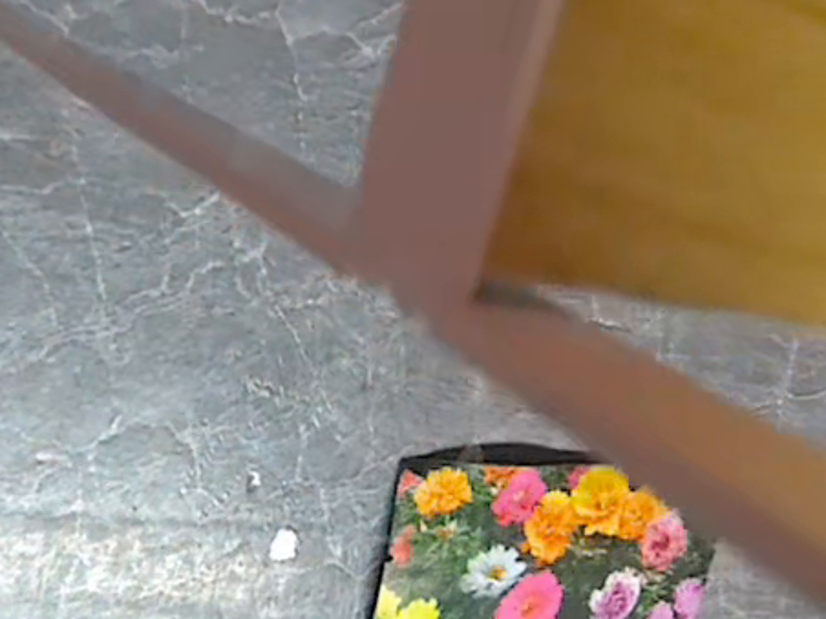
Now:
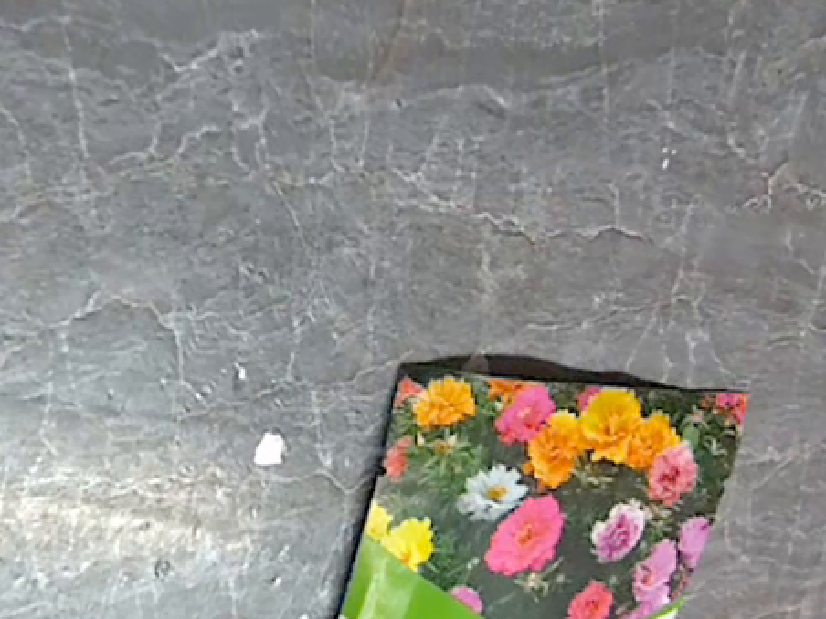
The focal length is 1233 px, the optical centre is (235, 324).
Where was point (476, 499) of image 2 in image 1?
[478, 578]
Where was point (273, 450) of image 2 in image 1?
[287, 545]
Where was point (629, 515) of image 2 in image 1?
[624, 582]
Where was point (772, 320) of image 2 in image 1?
[749, 392]
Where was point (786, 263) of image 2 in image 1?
[759, 339]
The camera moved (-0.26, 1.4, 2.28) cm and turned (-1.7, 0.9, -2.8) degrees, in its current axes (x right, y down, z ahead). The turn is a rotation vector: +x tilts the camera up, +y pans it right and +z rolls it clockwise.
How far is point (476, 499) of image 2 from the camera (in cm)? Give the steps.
Same point in image 1: (478, 578)
Lens distortion: small, but non-square pixels can throw off triangulation
Depth by eye ≈ 26.7 cm
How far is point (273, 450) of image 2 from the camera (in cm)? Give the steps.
Same point in image 1: (287, 545)
Lens distortion: small, but non-square pixels can throw off triangulation
Depth by eye ≈ 24.9 cm
